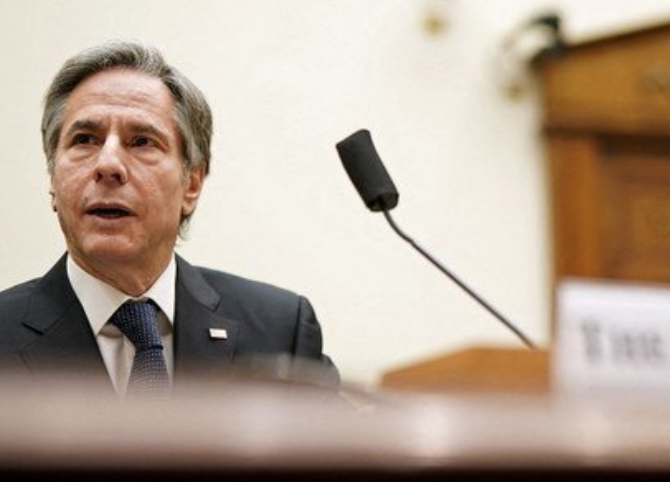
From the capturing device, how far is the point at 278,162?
3.67 meters

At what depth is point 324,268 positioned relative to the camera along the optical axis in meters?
3.65

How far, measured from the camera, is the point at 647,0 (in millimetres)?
4198

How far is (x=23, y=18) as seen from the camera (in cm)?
352

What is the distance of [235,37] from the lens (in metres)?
3.72

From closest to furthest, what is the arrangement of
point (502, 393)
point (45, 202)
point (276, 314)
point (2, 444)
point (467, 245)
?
point (2, 444) < point (502, 393) < point (276, 314) < point (45, 202) < point (467, 245)

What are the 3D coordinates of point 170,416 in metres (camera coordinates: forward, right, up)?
(0.57, -0.08, -0.09)

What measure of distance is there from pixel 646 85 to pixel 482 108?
64 centimetres

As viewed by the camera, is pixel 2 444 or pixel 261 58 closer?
pixel 2 444

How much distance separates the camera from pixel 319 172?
3635mm

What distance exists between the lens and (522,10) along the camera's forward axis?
407 cm

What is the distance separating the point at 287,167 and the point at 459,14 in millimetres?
891

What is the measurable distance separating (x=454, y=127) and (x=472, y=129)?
0.21 ft

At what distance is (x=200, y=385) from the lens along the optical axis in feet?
2.36

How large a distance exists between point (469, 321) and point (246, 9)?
1.24 m

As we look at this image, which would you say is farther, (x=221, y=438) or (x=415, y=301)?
(x=415, y=301)

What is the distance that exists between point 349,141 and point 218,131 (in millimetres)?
2309

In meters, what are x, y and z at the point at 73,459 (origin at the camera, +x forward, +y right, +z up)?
(0.55, -0.12, -0.10)

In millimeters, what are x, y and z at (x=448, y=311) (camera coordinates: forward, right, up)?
(3743, 369, -229)

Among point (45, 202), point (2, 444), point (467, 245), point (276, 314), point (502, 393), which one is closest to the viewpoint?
point (2, 444)

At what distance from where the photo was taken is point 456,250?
3.84 metres

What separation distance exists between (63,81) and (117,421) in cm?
118

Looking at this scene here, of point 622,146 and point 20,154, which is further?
point 622,146
